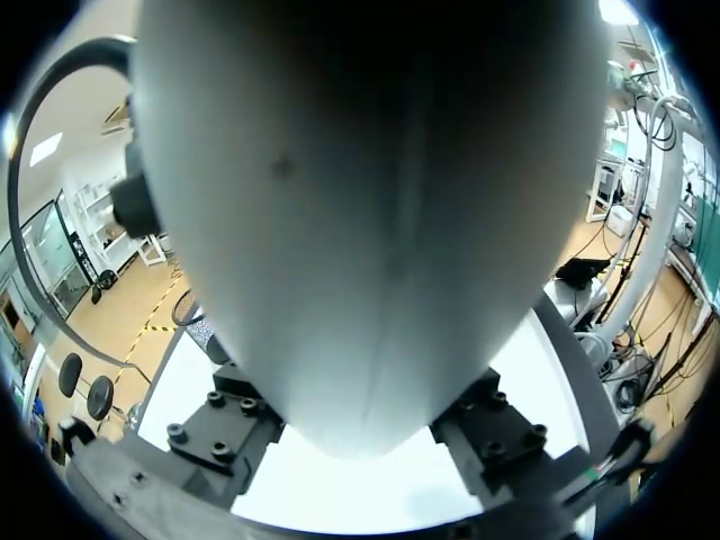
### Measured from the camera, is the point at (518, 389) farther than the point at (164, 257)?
No.

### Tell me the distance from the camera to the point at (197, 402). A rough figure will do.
I'd estimate 9in.

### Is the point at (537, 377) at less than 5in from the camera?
No.

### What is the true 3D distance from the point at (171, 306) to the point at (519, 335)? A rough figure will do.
Straight line: 97in.

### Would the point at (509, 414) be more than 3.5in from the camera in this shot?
No.

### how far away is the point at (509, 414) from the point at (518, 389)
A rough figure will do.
Somewhere around 8in.

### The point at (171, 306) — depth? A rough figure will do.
66in from the camera.

